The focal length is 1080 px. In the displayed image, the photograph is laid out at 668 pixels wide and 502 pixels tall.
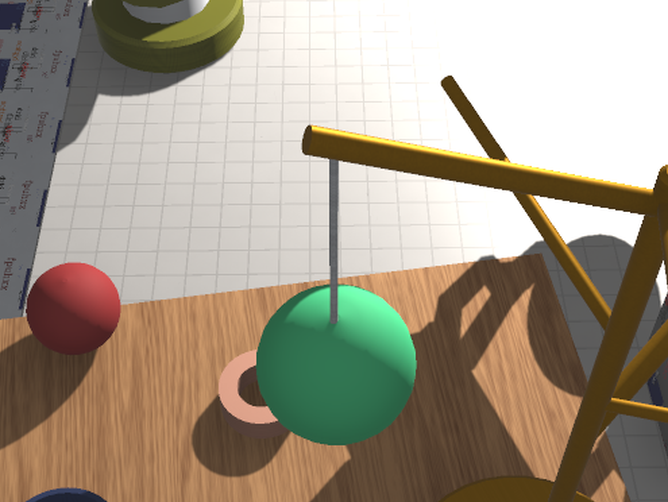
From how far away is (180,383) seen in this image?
28.42 inches

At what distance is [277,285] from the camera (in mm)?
774

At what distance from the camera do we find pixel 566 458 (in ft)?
1.62

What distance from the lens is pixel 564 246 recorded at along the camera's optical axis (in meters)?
0.44

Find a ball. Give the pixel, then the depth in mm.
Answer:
(336,365), 384 mm

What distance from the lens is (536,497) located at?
656 millimetres

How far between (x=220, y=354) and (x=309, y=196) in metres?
0.16

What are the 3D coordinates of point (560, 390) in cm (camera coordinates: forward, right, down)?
(71.9, 15.1, 9.3)

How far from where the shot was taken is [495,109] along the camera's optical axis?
0.89 m

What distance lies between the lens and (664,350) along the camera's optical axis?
0.48 meters

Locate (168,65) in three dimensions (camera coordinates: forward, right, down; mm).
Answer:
(905, -140, -157)

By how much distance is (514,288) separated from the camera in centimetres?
77.2
